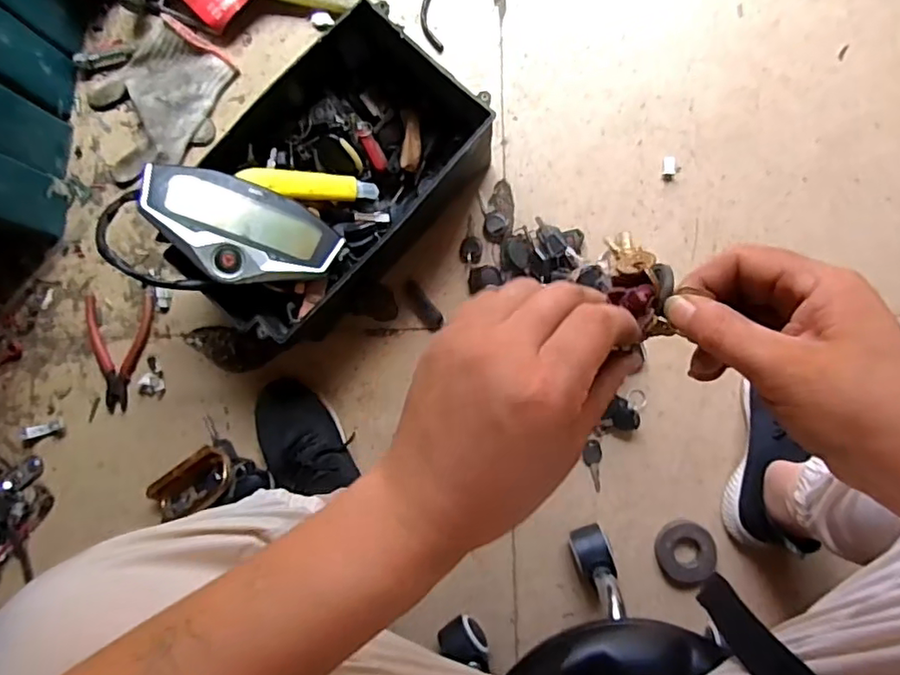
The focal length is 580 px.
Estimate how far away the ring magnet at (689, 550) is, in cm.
67.0
